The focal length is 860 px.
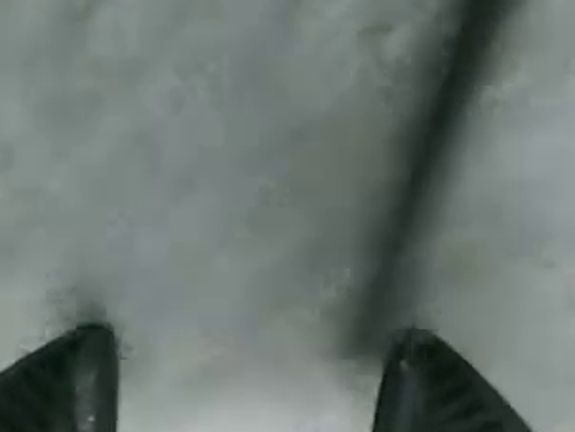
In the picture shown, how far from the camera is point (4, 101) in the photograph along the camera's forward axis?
110 millimetres

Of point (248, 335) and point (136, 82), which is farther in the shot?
point (248, 335)

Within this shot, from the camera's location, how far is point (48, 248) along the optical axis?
0.400 ft

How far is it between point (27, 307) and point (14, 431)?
0.089 ft

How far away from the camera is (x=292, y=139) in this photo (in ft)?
0.411

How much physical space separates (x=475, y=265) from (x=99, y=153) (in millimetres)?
66

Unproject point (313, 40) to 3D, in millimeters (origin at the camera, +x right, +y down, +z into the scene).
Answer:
(3, -24, 118)

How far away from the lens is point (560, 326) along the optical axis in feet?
0.518

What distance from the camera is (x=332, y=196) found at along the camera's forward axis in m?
0.132

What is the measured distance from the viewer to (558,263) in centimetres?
15.1

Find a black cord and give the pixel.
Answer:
(482,18)

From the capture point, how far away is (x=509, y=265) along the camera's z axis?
0.148 m

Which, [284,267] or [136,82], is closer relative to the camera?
[136,82]

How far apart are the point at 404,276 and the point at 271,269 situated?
23 mm

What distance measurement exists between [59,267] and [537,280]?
80mm

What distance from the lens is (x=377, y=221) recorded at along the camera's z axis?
5.38 inches

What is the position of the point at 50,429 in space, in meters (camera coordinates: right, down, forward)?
(-0.030, 0.027, 0.105)
